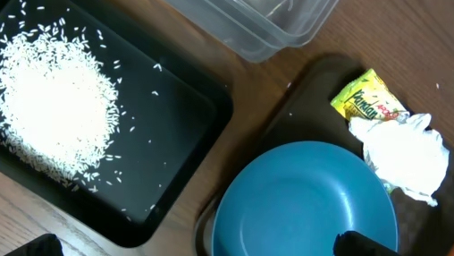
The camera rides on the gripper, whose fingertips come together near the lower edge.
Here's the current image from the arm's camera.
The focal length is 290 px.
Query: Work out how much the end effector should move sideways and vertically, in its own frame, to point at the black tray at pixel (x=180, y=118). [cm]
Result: left by 1.9; down by 4.4
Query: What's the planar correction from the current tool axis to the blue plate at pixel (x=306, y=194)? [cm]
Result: right by 12.9; down by 12.9
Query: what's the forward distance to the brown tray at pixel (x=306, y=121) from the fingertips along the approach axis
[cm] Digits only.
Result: 25.3
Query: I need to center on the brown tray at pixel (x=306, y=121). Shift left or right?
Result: right
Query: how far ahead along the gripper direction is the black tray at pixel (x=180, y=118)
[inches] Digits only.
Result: 9.2
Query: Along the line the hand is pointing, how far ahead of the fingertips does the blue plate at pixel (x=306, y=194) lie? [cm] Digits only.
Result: 21.0
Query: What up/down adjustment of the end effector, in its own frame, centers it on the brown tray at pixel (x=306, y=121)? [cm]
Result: down by 5.4
